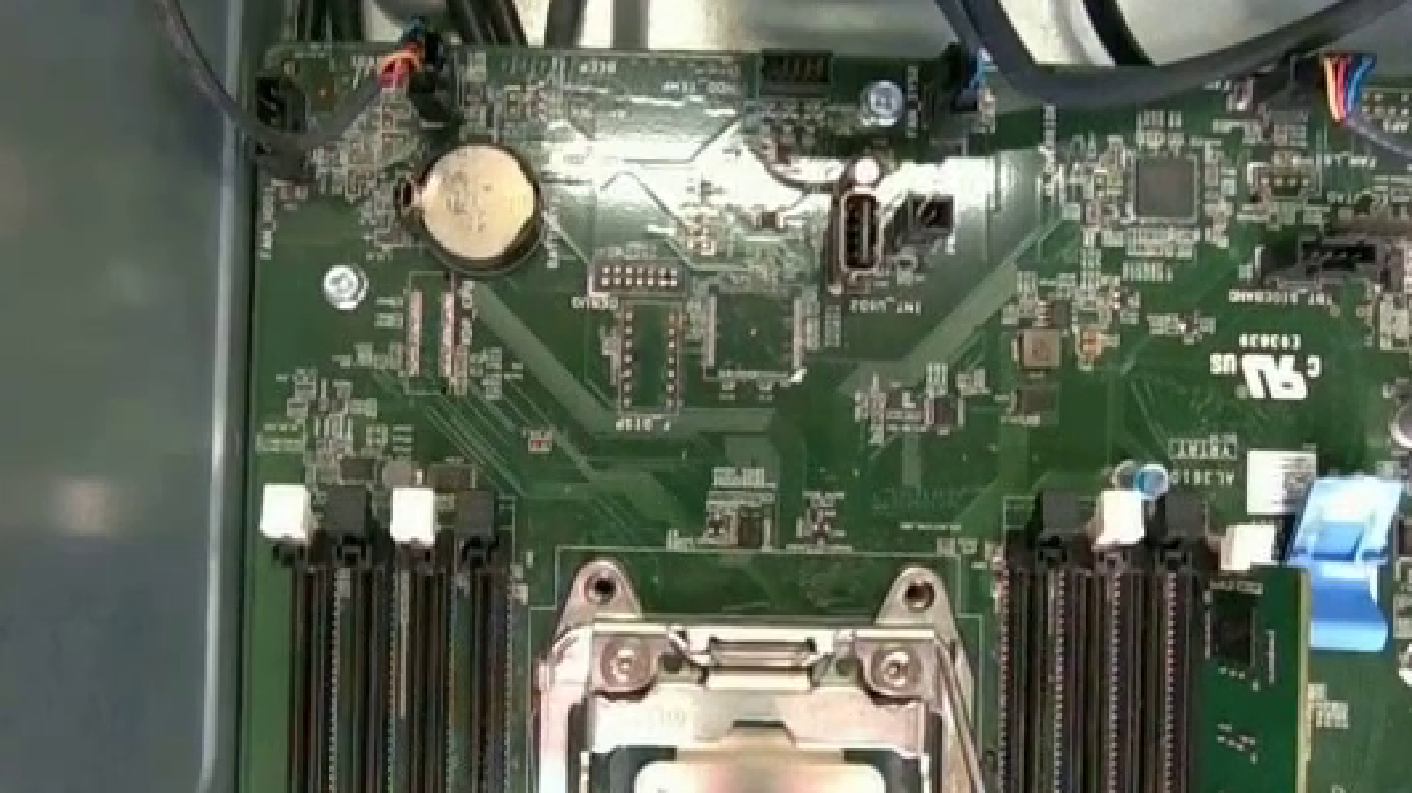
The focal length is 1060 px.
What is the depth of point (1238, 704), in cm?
16.9
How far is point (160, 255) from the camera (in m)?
0.158
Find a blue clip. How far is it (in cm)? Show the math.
Pixel: (1341, 542)
Edges: (1332, 649), (1348, 478)
Size in pixels = sqrt((1348 - 1332)^2 + (649 - 478)^2) = 172 px
Real size ≈ 3.0 cm
Distance = focal length * real size / size in pixels = 1060 * 3.0 / 172 = 18.5 cm
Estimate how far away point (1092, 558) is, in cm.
17.8
